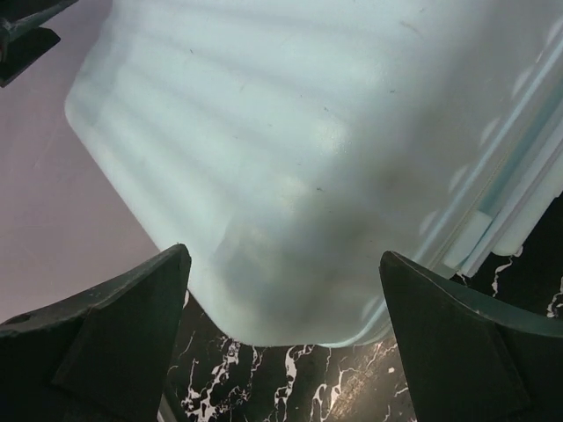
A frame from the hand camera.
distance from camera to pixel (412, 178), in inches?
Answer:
6.4
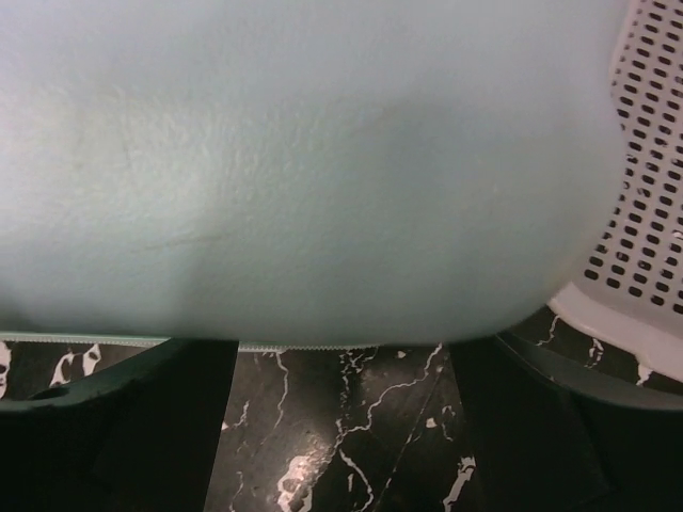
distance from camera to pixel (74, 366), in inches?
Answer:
10.8
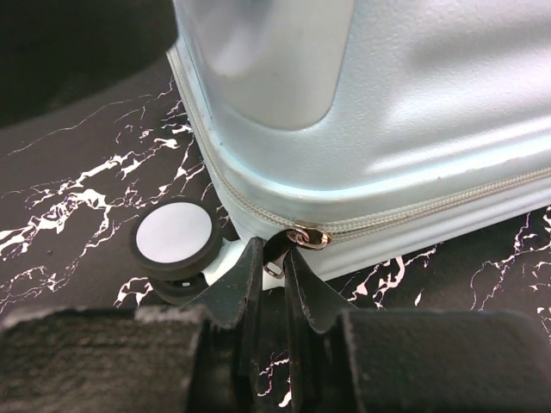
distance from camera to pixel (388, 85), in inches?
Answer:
3.1
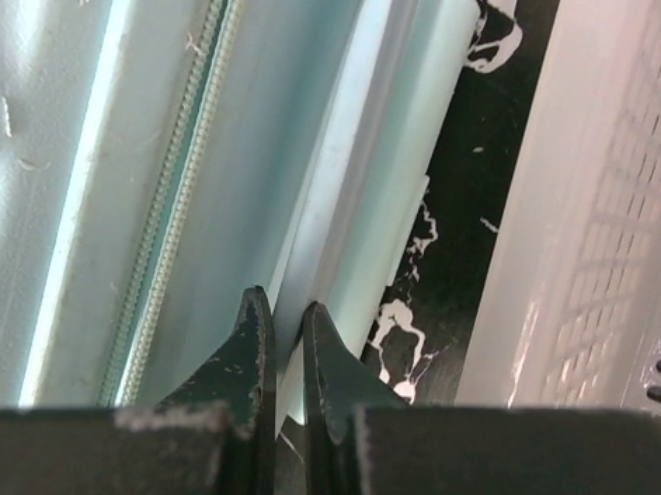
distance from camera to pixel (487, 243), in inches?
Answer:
8.1
